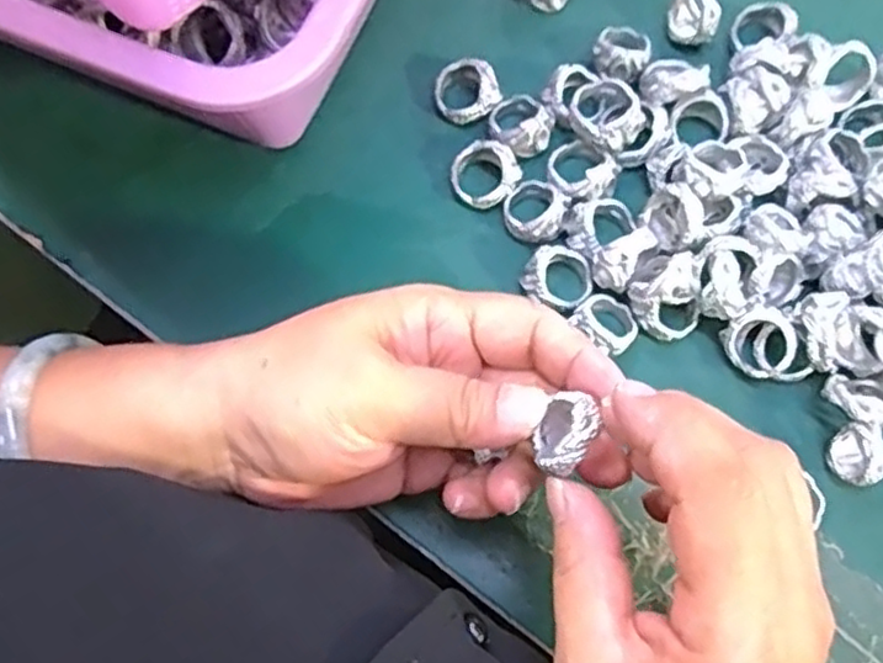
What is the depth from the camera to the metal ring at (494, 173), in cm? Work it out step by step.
Edge pixels: (449, 174), (522, 174)
Real span across the view: about 3.0 cm
Apparent span = 522 - 449 = 73 px
Focal length: about 780 px
Depth = focal length * real span / apparent span = 780 * 3.0 / 73 = 32.1 cm
